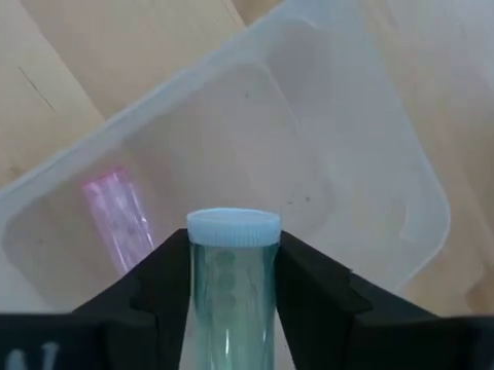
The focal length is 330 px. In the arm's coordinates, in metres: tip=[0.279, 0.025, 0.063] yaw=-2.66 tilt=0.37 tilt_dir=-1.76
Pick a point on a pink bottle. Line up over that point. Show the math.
Pink bottle: at (118, 218)
Where the gripper would land: (234, 241)
Offset right in the picture ≈ -0.038 m
Offset up in the picture ≈ -0.004 m
Picture right, in the arm's axes = (cos(yaw), sin(yaw)) = (cos(-2.66), sin(-2.66)) = (-0.886, -0.463)
Picture up, in the arm's axes = (-sin(yaw), cos(yaw)) = (0.463, -0.886)
Move = offset right · picture right + offset up · picture up = -0.038 · (-0.886, -0.463) + (-0.004) · (0.463, -0.886) = (0.032, 0.021) m
Goal = tip + move = (0.279, 0.025) + (0.032, 0.021) = (0.311, 0.046) m
Length of the move = √(0.032² + 0.021²) = 0.038 m
Lined up to begin with (within 0.02 m)? 0.038 ≥ 0.02, so no
